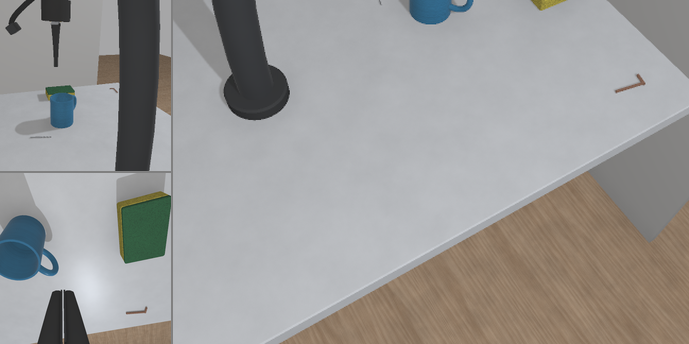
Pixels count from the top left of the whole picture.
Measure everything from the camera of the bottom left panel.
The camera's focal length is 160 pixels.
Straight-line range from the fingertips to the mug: 6.3 inches.
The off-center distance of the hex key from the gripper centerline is 7.6 inches right.
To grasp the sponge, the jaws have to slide right.
